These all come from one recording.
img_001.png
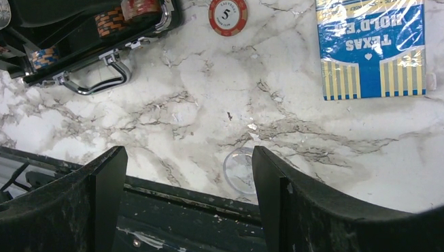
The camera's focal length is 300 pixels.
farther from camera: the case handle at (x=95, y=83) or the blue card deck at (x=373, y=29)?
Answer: the case handle
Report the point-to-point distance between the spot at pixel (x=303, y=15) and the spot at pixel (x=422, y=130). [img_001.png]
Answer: about 12.6 cm
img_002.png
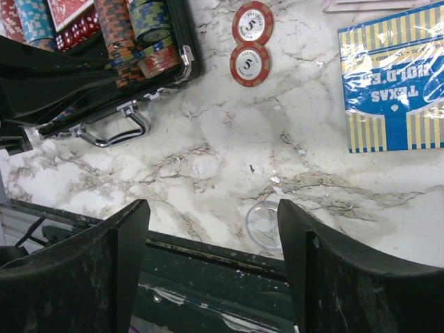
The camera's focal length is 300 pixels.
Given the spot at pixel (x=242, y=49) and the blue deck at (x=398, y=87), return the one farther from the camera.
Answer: the spot at pixel (x=242, y=49)
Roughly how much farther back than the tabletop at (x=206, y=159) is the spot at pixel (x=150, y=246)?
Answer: about 8.9 cm
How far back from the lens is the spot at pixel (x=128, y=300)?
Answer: about 11.7 cm
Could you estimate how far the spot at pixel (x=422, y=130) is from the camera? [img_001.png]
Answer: about 22.7 cm
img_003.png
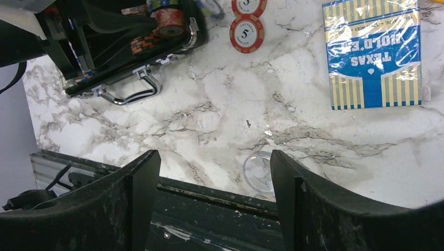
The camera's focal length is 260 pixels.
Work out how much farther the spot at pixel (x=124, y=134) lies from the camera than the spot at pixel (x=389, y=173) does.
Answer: about 20.1 cm
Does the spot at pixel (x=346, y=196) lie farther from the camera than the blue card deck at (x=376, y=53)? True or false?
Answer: false
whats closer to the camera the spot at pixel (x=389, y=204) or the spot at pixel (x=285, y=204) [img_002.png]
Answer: the spot at pixel (x=285, y=204)
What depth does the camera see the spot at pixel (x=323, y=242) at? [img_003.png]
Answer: about 7.0 cm
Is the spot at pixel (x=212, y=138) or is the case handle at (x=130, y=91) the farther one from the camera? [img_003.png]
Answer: the case handle at (x=130, y=91)
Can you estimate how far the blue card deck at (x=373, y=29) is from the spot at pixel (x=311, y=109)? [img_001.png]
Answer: about 8.1 cm
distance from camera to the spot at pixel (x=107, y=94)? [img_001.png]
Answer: about 38.4 cm
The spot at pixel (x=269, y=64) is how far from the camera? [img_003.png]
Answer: about 26.9 cm
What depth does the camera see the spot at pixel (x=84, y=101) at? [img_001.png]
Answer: about 41.2 cm
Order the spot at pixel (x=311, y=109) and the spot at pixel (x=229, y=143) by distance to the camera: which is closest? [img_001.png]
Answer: the spot at pixel (x=311, y=109)
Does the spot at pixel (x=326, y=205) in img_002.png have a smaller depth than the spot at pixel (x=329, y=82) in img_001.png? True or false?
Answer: false
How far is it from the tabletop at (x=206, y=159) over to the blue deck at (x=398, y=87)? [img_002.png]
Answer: about 19.0 cm
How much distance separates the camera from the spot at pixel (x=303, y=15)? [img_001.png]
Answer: about 24.6 cm
